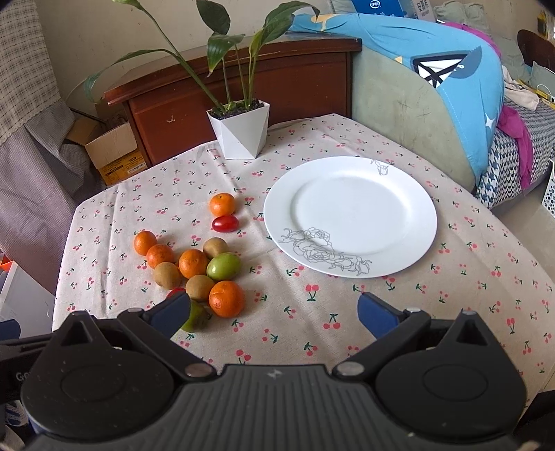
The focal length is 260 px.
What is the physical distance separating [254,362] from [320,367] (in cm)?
15.7

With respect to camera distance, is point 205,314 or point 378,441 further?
point 205,314

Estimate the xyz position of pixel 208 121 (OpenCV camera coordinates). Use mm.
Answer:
(-120, -205, 436)

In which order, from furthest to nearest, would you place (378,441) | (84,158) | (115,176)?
(115,176)
(84,158)
(378,441)

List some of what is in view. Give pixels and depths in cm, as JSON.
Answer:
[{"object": "white plate", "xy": [409, 194], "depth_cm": 29.1}, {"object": "cherry-print tablecloth", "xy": [347, 312], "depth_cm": 21.5}]

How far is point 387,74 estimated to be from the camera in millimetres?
388

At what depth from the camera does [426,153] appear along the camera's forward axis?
0.390 meters

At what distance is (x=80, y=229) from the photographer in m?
0.341

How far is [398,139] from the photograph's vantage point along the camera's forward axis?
17.50 inches

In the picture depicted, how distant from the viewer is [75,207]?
45.3 cm

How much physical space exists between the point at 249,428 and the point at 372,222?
0.271 metres

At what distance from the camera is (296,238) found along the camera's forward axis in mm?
267

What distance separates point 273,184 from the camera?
14.17 inches

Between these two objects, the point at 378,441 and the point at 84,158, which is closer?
the point at 378,441

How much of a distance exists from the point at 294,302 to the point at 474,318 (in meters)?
0.174

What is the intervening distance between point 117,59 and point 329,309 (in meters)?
0.864

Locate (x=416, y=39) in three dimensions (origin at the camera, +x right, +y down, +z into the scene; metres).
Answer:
(0.234, -0.319, 0.285)

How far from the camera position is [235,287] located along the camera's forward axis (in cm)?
22.1
